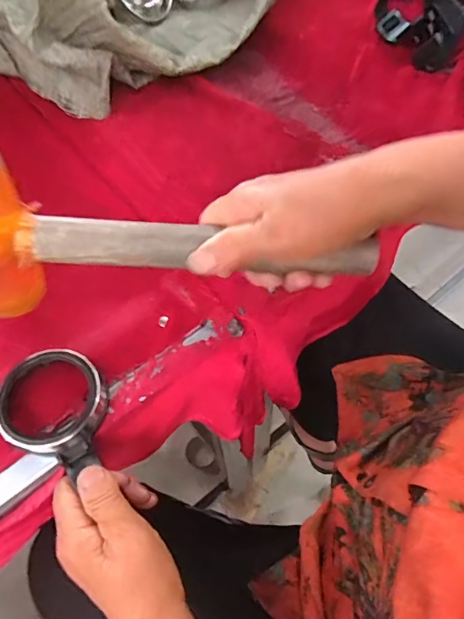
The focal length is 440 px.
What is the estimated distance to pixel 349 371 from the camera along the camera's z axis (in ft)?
1.455

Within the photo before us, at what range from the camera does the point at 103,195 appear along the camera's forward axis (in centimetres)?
42.4

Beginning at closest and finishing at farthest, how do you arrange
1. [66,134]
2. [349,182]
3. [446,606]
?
[446,606], [349,182], [66,134]

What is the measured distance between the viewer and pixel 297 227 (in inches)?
10.33

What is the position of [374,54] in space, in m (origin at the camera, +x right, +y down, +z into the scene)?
(0.155, -0.269, 0.500)

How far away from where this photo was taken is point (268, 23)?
1.787 ft

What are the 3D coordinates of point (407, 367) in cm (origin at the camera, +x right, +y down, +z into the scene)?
(17.1, 5.9, 41.9)

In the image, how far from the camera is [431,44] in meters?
0.465

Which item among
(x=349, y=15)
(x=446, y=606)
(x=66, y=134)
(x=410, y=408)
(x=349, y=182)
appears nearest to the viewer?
(x=446, y=606)

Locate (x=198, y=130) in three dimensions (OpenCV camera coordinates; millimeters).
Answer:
(-30, -161, 428)

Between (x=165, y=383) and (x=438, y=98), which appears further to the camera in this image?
(x=438, y=98)

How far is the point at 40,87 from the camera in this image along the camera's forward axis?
472 millimetres

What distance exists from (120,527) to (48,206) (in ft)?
0.986

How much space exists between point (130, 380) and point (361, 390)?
23.6 centimetres

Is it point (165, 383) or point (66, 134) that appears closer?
point (165, 383)

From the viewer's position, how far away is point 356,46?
51.0 cm

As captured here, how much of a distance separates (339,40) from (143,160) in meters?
0.281

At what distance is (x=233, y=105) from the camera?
449 mm

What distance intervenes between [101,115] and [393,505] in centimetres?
43.2

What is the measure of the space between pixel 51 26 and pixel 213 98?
0.510ft

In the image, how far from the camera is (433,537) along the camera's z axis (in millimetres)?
190

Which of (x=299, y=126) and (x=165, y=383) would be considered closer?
(x=165, y=383)

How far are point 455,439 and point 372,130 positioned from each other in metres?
0.321
